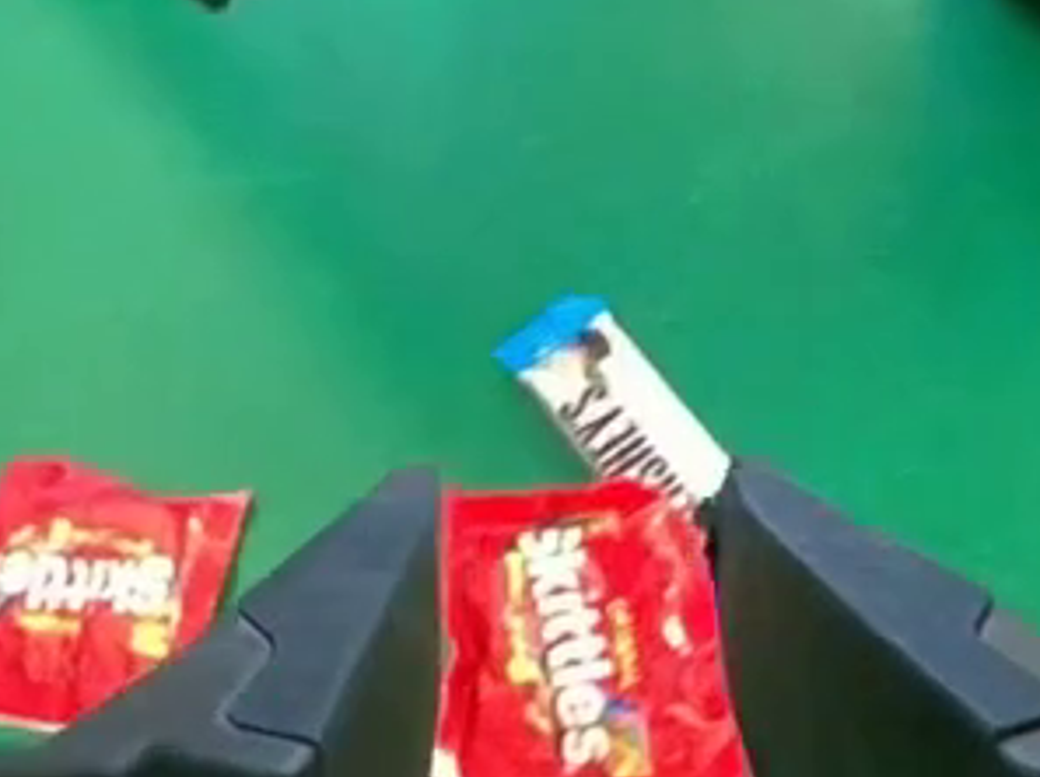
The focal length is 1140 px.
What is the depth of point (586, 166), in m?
0.348
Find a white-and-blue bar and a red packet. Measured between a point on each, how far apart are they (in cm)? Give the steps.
White-and-blue bar: at (611, 414), depth ≈ 29.7 cm
Red packet: at (565, 666), depth ≈ 26.0 cm
Gap across the image ≈ 5.7 cm
Depth gap = 29.7 - 26.0 = 3.7 cm
Total distance = sqrt(gap across the image^2 + depth gap^2) = sqrt(5.7^2 + 3.7^2) = 6.8 cm
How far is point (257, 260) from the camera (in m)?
0.356
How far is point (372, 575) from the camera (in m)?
0.079
